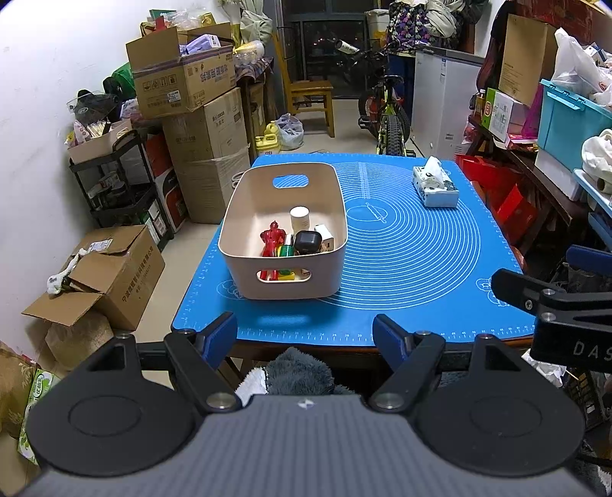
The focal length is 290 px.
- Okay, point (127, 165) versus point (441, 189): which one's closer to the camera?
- point (441, 189)
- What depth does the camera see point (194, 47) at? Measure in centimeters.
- 93.0 centimeters
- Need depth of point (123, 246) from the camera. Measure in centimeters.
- 95.9 centimeters
